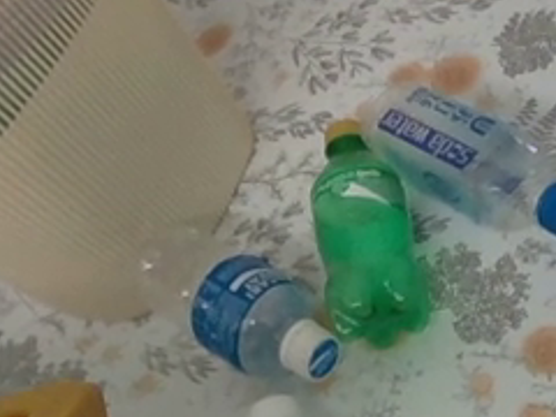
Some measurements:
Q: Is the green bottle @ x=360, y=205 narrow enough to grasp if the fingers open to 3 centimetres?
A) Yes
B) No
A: B)
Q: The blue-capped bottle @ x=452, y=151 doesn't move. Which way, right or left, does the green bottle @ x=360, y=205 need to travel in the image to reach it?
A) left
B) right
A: B)
